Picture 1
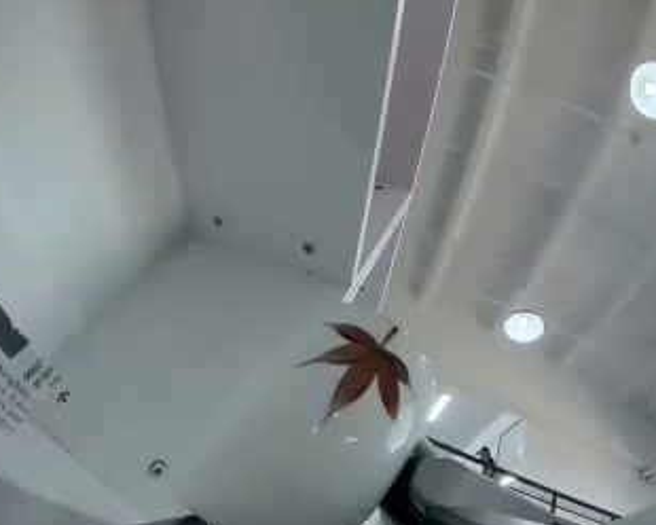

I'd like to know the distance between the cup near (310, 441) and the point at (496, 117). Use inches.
approximately 201.8 inches
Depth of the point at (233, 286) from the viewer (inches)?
approximately 14.6 inches
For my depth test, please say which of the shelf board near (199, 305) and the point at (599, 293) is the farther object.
the point at (599, 293)
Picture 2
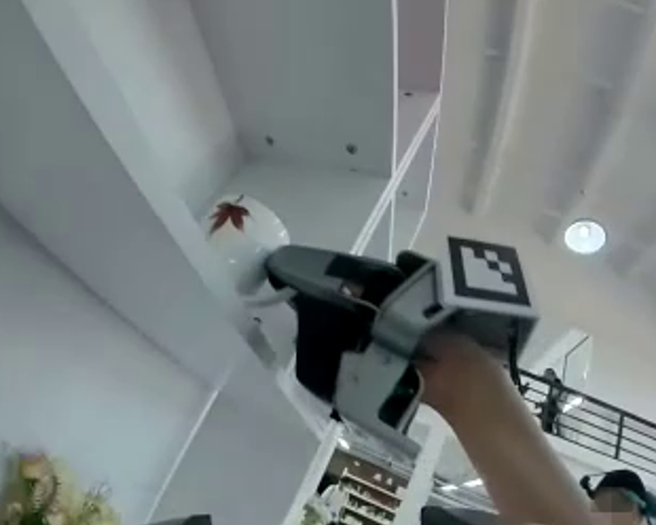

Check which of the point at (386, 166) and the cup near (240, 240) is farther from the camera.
the point at (386, 166)
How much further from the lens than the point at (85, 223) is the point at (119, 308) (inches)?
approximately 6.6 inches
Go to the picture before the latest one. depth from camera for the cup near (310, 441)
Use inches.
approximately 3.2 inches
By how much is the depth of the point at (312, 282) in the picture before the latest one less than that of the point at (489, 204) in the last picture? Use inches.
199.0 inches
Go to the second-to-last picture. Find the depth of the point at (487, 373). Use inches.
approximately 215.9 inches
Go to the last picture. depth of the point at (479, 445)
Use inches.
approximately 7.3 inches
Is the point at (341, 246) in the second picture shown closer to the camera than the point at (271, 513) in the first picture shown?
no
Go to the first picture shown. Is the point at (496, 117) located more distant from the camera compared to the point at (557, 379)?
no
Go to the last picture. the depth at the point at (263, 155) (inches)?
approximately 20.7 inches
